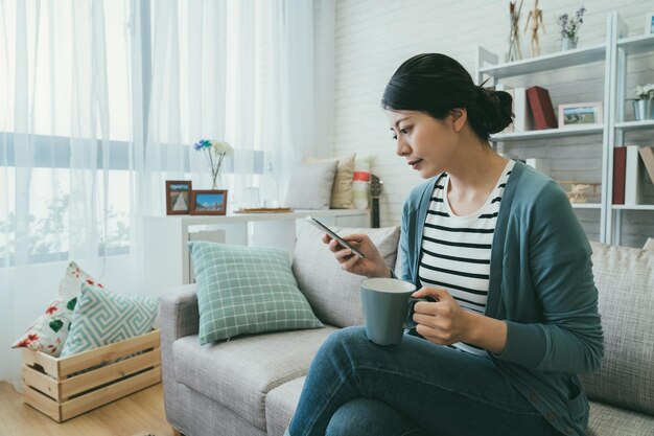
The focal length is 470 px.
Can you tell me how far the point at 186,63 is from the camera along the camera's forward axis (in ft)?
9.34

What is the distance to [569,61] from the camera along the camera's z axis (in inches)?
98.6

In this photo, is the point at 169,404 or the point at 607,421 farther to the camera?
the point at 169,404

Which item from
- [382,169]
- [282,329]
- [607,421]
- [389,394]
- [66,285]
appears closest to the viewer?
[389,394]

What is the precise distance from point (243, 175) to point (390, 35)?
1.49 m

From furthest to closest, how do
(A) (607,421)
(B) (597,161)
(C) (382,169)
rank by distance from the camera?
(C) (382,169)
(B) (597,161)
(A) (607,421)

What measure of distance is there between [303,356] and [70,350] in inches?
41.6

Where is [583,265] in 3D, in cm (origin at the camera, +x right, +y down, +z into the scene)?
(45, 8, 83)

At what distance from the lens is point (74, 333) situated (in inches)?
75.4

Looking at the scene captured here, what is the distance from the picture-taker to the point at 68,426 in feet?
5.82

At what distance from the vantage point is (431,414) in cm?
87

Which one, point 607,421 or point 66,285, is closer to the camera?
point 607,421

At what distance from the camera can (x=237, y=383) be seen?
1.35 meters

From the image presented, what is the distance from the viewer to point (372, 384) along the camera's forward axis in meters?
0.89

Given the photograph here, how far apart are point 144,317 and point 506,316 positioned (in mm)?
1717

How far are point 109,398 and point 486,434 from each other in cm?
164

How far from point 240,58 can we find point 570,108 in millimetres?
2009

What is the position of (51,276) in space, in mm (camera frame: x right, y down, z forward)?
(-1326, 282, 2285)

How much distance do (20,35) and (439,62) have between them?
204 centimetres

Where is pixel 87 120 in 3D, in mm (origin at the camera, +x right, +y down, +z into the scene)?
(-1200, -486, 2375)

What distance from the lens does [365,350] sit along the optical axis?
0.90m

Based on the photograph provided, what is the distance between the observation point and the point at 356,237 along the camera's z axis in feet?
3.58
